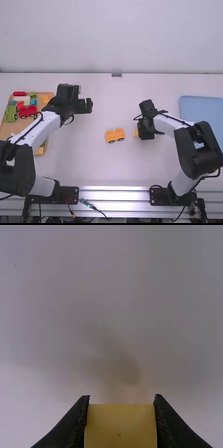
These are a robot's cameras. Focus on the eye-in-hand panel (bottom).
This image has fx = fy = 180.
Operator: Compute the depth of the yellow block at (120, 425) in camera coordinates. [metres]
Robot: Approximately 0.083 metres
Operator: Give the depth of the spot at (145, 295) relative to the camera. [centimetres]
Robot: Approximately 7.7 centimetres
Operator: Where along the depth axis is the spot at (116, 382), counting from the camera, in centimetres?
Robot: Approximately 11.0 centimetres
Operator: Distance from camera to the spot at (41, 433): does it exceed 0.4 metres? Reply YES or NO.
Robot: NO
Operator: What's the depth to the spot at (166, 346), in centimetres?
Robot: Approximately 8.9 centimetres
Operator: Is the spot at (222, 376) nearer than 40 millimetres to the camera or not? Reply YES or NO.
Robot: NO
